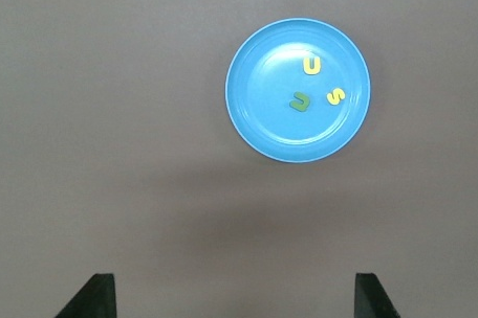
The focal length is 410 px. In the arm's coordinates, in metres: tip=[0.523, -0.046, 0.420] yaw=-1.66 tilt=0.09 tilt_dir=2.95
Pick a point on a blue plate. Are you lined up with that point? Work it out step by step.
Blue plate: pixel (270, 127)
Where the gripper would land: (257, 120)
Offset right in the image ≈ 0.019 m
Offset up in the image ≈ -0.010 m
Image right, in the arm's axes = (cos(yaw), sin(yaw)) = (cos(-1.66), sin(-1.66)) = (-0.089, -0.996)
Image up, in the arm's axes = (-sin(yaw), cos(yaw)) = (0.996, -0.089)
Move = offset right × image right + offset up × image up = 0.019 × (-0.089, -0.996) + (-0.010) × (0.996, -0.089) = (-0.012, -0.018) m
New position = tip + move = (0.523, -0.046) + (-0.012, -0.018) = (0.511, -0.064) m
Distance to move = √((-0.012)² + (-0.018)²) = 0.022 m
Lined up (within 0.02 m)? 0.022 ≥ 0.02, so no
